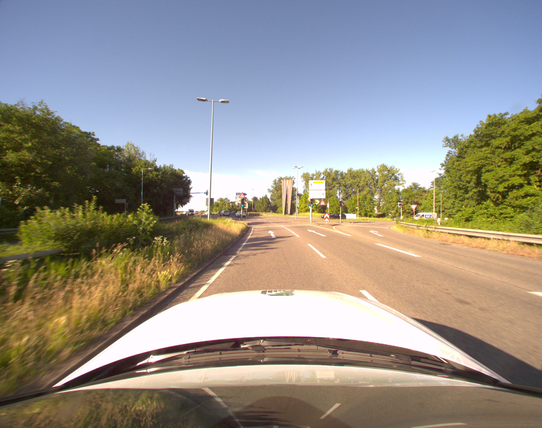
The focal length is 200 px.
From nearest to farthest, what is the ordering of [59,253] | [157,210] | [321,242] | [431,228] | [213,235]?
[59,253] < [213,235] < [321,242] < [431,228] < [157,210]

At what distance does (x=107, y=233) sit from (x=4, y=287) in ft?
7.50

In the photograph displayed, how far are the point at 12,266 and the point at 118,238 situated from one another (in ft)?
7.53

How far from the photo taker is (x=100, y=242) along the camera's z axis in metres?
4.86

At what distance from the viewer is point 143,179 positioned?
3409 centimetres

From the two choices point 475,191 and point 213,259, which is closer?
point 213,259

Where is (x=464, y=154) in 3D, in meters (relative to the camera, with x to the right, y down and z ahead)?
(21.26, -6.42, 22.79)

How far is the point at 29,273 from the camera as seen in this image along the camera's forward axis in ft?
10.2

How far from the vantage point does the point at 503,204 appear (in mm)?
16856

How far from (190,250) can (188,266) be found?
1553mm

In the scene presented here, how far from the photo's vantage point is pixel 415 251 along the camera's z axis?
7977mm

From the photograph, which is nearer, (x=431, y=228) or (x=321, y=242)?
(x=321, y=242)

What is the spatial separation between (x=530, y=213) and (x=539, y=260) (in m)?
10.2

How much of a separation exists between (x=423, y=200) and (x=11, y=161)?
330ft

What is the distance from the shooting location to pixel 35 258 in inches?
141

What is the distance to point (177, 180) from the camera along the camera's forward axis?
4733 cm

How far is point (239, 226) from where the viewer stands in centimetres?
1570

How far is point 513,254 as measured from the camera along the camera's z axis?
750cm

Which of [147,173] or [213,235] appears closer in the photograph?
[213,235]

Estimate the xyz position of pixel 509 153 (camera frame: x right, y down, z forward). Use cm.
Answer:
(1787, -444, 1542)

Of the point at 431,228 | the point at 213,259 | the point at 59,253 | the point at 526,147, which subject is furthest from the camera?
the point at 526,147

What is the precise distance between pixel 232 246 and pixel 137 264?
16.8 ft

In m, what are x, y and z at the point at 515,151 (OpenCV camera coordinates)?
(18.29, -4.57, 15.42)
